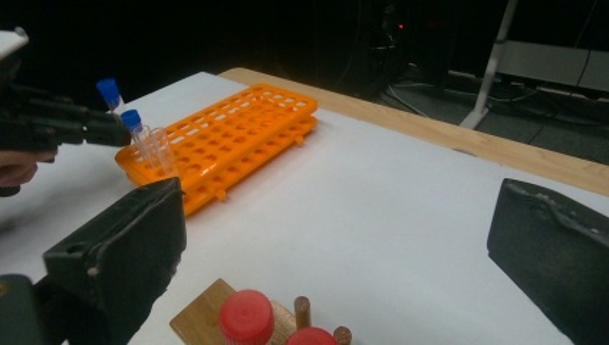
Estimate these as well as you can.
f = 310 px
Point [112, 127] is 9.6 centimetres above the work surface.
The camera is 24.5 centimetres above the work surface.
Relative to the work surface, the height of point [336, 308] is 0.0 centimetres.
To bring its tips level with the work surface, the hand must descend 16.9 centimetres.
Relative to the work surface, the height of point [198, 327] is 8.6 centimetres.
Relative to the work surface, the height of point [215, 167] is 4.4 centimetres.
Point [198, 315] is 8.6 centimetres above the work surface.
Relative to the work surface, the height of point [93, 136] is 9.2 centimetres.
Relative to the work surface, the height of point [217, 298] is 8.6 centimetres.
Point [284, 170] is 0.0 centimetres above the work surface.
